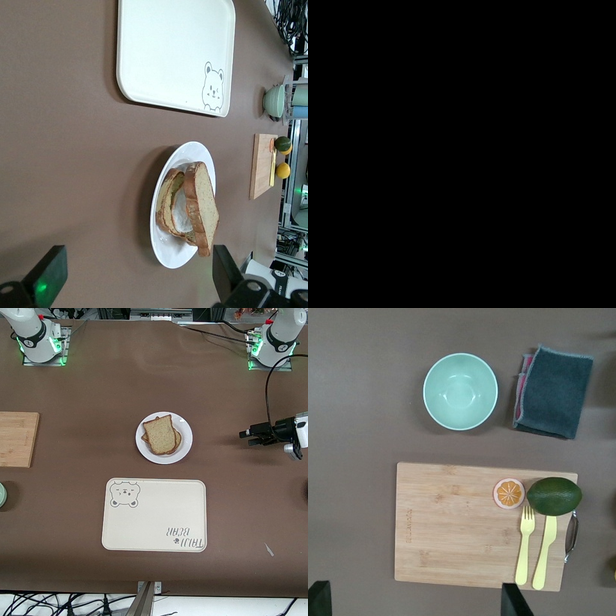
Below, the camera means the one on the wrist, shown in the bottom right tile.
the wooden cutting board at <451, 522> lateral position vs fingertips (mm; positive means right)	40
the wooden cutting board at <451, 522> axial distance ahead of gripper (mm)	381
